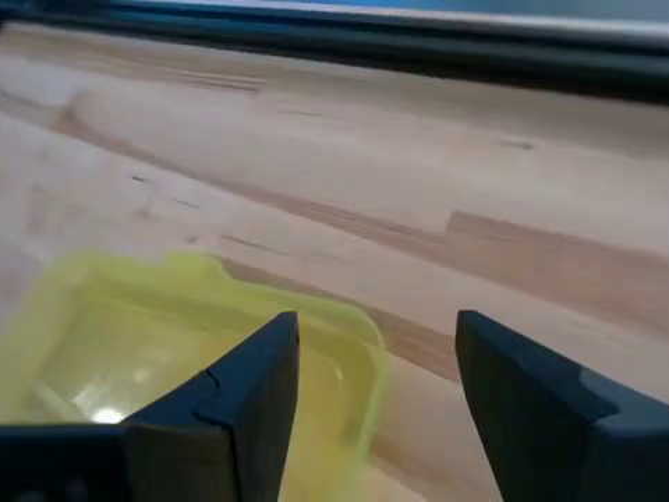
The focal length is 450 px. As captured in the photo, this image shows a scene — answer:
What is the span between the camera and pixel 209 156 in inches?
11.08

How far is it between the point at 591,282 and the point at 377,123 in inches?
5.22

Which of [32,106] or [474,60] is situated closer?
[474,60]

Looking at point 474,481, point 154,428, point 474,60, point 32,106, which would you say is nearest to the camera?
point 154,428

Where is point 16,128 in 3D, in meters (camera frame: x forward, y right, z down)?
(0.379, -0.266, -0.102)

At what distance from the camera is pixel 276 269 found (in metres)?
0.231

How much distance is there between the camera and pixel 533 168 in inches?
7.96

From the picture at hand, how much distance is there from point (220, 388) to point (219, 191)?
0.213 m

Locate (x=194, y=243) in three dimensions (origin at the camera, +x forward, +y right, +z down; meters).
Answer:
(0.259, -0.080, -0.004)

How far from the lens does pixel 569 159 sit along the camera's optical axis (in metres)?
0.197

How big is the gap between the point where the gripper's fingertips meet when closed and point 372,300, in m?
0.097

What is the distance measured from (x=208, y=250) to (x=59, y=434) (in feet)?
0.736

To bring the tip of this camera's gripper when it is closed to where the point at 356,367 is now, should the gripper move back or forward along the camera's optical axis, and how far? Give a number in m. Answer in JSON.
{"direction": "forward", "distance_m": 0.088}

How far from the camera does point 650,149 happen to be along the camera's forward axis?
0.186 m

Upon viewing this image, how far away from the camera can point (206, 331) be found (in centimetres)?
23.2

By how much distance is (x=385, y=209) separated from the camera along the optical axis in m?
0.222

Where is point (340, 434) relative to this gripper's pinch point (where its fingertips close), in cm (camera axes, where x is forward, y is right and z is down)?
(7.9, -1.0, 5.8)

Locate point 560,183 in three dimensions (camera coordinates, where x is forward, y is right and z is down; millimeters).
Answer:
(195, 99, -30)

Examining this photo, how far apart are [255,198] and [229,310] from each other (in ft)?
0.212

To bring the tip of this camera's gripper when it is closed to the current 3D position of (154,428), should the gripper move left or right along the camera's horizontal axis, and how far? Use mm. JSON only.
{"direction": "left", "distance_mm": 29}

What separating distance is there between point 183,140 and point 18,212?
144mm

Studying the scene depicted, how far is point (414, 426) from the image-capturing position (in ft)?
0.587

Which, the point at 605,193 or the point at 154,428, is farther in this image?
the point at 605,193

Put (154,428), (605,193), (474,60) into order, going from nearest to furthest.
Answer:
(154,428)
(605,193)
(474,60)

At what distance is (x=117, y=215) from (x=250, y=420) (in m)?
0.264

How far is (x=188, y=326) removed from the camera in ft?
0.779

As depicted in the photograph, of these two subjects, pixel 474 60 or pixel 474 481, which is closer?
pixel 474 481
